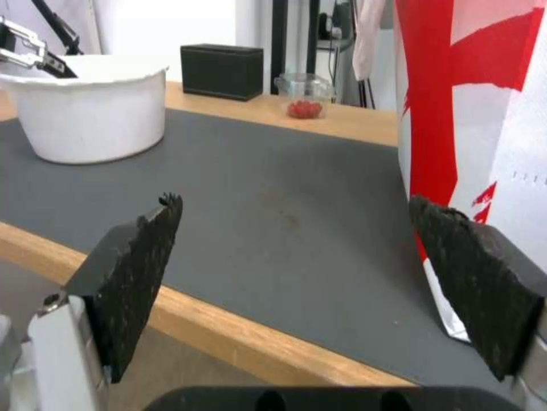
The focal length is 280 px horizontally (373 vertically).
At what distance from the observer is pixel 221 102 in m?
0.726

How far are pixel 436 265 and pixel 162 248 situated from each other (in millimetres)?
105

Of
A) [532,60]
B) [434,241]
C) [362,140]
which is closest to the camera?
[434,241]

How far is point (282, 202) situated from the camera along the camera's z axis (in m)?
0.344

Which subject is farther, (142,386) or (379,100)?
(379,100)

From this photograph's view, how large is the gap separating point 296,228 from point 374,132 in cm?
36.0

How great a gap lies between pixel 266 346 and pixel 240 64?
628 mm

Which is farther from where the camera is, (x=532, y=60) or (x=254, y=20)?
(x=254, y=20)

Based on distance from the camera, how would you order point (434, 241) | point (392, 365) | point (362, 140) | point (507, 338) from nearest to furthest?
point (507, 338) → point (434, 241) → point (392, 365) → point (362, 140)

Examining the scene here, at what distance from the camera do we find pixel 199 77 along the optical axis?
0.767m

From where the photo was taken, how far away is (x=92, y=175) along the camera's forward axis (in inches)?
15.00

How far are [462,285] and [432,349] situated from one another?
0.129m

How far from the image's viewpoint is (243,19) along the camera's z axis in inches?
34.09

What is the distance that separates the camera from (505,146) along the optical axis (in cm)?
16.7

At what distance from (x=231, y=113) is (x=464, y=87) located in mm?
529

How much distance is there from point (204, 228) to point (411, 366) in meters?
0.210

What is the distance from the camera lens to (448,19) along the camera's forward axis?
7.48 inches

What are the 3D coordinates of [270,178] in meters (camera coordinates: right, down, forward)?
(-0.004, -0.025, 0.393)

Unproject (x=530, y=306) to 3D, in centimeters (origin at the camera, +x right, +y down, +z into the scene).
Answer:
(6.6, 2.0, 7.1)

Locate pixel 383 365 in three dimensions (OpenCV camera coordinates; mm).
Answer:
(75, 83, 187)

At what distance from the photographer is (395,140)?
546 mm

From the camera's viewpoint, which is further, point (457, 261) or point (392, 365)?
point (392, 365)

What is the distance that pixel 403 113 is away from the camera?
0.855 ft
